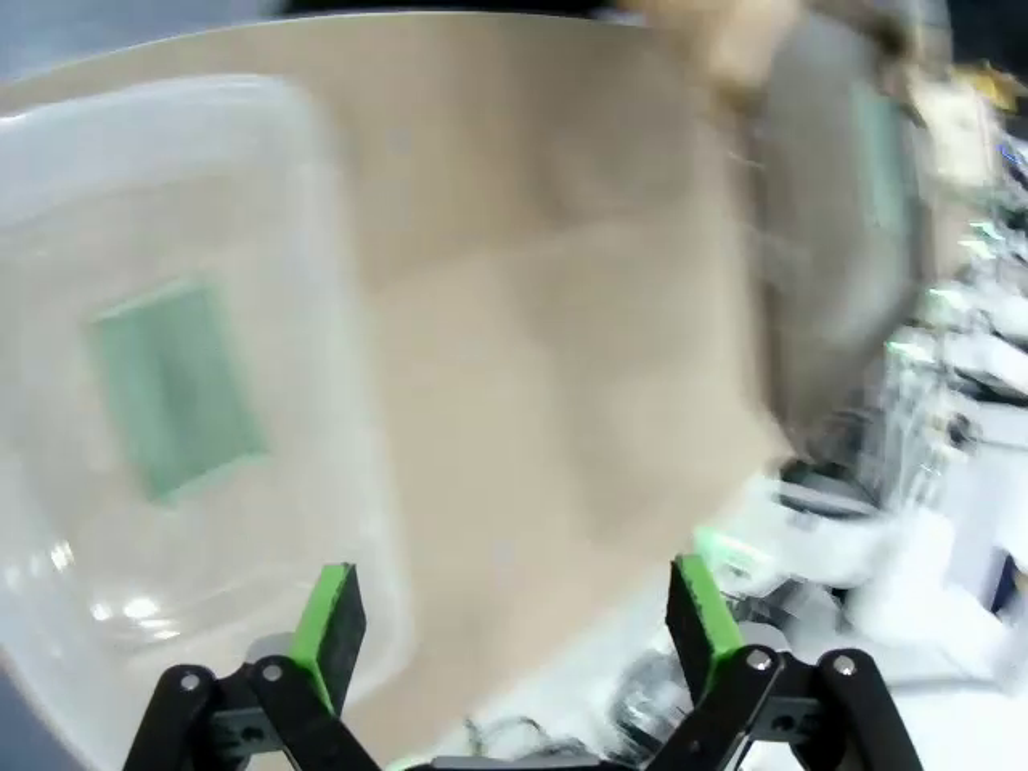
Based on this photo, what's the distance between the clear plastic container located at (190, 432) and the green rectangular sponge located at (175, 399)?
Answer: It's about 22 millimeters.
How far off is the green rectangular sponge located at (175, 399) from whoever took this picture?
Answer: The depth is 299 millimeters.
